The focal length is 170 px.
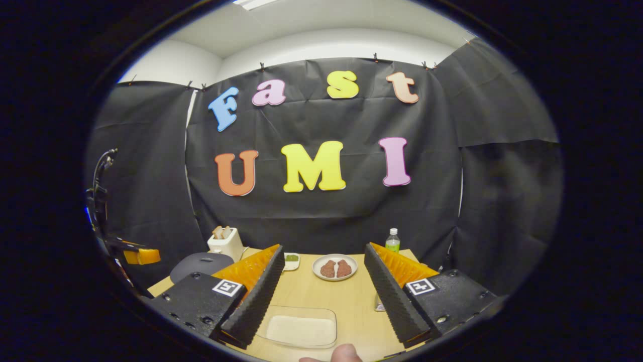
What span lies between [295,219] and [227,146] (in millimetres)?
681

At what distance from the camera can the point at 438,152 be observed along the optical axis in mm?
794

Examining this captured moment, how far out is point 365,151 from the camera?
0.888 m

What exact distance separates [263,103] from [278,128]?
0.232 metres

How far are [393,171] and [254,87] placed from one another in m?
1.102

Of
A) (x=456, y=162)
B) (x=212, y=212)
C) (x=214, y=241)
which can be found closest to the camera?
(x=214, y=241)

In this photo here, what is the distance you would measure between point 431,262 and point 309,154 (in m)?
1.180

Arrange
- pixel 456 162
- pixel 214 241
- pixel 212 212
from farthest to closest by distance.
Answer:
1. pixel 212 212
2. pixel 456 162
3. pixel 214 241

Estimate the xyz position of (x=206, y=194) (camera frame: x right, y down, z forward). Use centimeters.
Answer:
(-78.3, 8.1, 89.5)

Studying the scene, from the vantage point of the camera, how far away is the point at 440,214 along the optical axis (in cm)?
79.6

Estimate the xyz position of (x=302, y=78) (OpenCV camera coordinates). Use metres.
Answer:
(-0.129, -0.798, 0.858)

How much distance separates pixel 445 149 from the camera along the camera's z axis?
780mm

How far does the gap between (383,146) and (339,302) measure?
898 millimetres

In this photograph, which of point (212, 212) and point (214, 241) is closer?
point (214, 241)

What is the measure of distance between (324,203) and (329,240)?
0.260 m

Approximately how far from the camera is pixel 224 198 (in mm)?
912

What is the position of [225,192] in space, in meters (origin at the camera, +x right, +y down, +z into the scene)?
(-0.624, 0.059, 0.911)

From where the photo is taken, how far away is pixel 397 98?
832 mm

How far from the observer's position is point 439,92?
0.747 meters

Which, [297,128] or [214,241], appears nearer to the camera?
[214,241]

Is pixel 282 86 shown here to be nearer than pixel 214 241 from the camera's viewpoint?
No

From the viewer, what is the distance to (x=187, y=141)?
83.8cm

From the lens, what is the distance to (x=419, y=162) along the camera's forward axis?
0.830m
